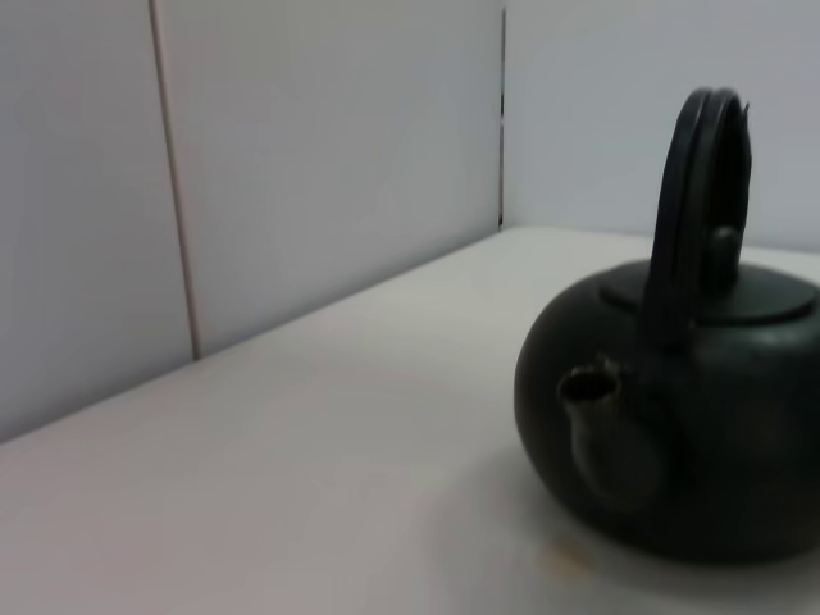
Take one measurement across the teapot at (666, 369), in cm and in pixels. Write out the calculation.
Real span ≈ 13.2 cm
Opposite edges: (666, 159), (666, 556)
Apparent span = 556 - 159 = 397 px
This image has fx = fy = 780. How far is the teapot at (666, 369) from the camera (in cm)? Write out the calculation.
Depth = focal length · real span / apparent span = 780 · 13.2 / 397 = 25.9 cm
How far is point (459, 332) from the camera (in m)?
0.51
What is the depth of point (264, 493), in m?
0.33
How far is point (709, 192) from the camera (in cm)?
24.4
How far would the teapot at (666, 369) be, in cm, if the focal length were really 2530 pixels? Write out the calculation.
Depth = focal length · real span / apparent span = 2530 · 13.2 / 397 = 84.1 cm
